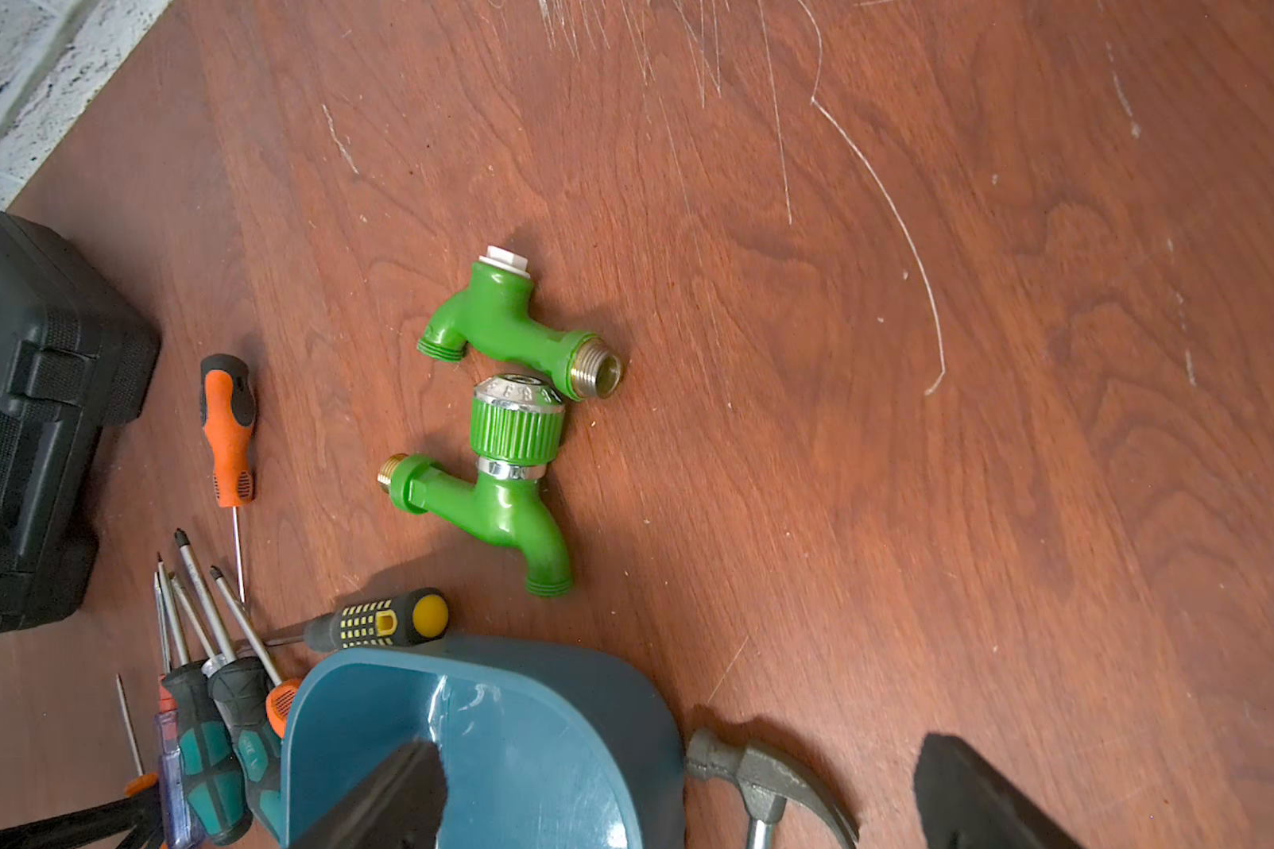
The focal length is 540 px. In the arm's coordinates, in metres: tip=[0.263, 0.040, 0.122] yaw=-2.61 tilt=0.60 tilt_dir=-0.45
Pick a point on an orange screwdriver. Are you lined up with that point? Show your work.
Orange screwdriver: pixel (229, 411)
Going straight down, the gripper lands at: (801, 625)
Error right in the image: about -0.328 m
Error up in the image: about 0.086 m
Image right, in the arm's axes = (cos(yaw), sin(yaw)) = (cos(-2.61), sin(-2.61)) = (-0.862, -0.507)
Image up, in the arm's axes = (-sin(yaw), cos(yaw)) = (0.507, -0.862)
Move = error right * image right + error up * image up = -0.328 * (-0.862, -0.507) + 0.086 * (0.507, -0.862) = (0.326, 0.092) m
New position = tip + move = (0.263, 0.040) + (0.326, 0.092) = (0.589, 0.132) m
Distance to move = sqrt(0.326^2 + 0.092^2) = 0.339 m
Lined up (within 0.02 m)? 0.339 >= 0.02, so no
